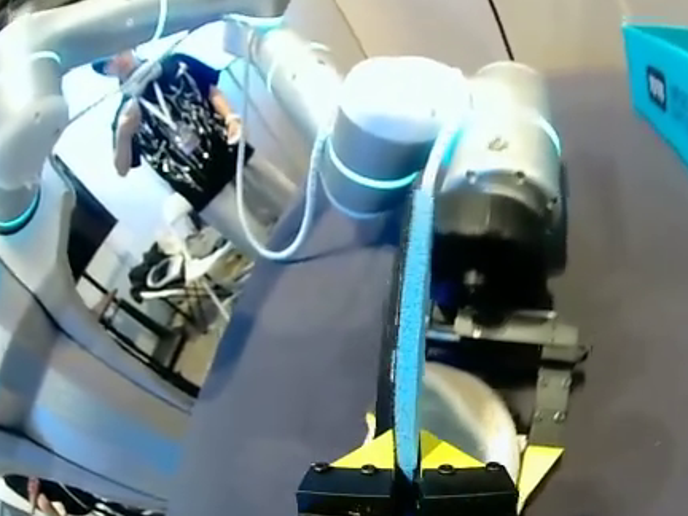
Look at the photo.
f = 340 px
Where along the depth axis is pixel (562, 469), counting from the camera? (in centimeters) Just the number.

14.5

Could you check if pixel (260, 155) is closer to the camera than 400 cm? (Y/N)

Y

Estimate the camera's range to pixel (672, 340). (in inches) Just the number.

5.8

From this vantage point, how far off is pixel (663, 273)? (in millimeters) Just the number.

182

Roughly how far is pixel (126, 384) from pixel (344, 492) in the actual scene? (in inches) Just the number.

28.6

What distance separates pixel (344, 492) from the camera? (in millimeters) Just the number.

71

